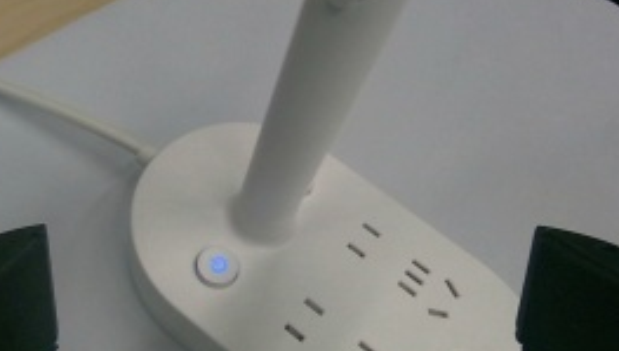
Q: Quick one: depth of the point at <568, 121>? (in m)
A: 0.345 meters
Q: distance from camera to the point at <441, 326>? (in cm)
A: 19.7 centimeters
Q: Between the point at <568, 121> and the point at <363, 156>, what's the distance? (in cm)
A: 15.0 centimeters
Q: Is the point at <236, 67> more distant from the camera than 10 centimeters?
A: yes
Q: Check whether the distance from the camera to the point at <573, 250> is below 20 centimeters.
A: yes
